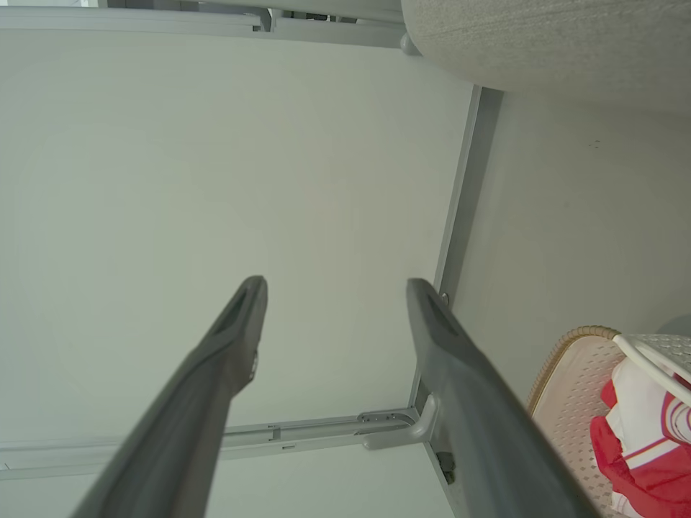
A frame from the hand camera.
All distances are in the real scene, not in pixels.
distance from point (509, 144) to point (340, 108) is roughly 28.3 centimetres
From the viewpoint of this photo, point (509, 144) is 57.9 centimetres away.
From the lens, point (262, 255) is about 57.9 centimetres away.
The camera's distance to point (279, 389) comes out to 75.4 centimetres.
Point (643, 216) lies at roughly 36.5 centimetres from the camera.
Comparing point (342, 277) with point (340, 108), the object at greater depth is point (342, 277).
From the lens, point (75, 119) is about 42.3 centimetres away.
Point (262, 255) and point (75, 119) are 31.4 centimetres apart.
